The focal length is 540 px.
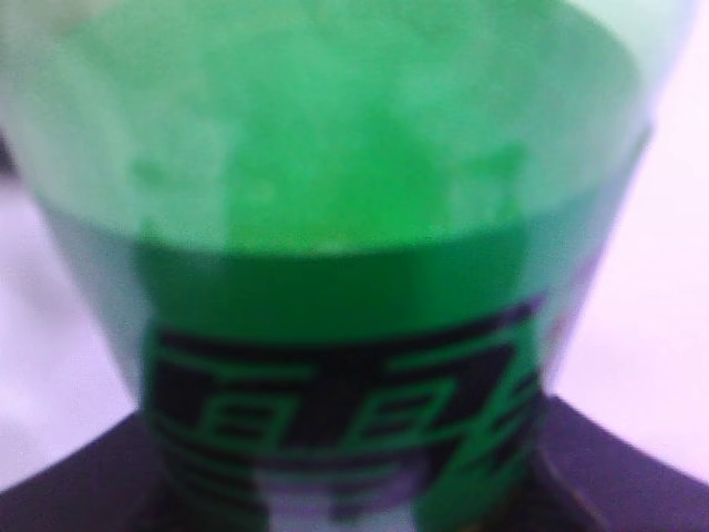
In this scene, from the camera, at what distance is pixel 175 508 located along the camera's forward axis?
6.5 centimetres

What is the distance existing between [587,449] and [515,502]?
0.038ft

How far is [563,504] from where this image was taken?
0.058 metres

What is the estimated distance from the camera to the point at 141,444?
74 mm

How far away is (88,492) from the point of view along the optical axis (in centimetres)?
6.2

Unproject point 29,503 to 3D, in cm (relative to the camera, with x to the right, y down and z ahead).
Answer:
(-3.6, 2.8, 6.0)

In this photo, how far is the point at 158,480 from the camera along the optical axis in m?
0.065

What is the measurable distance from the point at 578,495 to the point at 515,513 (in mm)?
14

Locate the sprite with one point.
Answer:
(334, 222)

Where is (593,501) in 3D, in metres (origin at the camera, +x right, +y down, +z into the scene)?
(0.025, 0.027, 0.059)

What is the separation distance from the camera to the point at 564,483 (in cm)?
6.3

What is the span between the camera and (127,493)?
0.203 feet

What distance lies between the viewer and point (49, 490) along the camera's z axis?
0.063 m
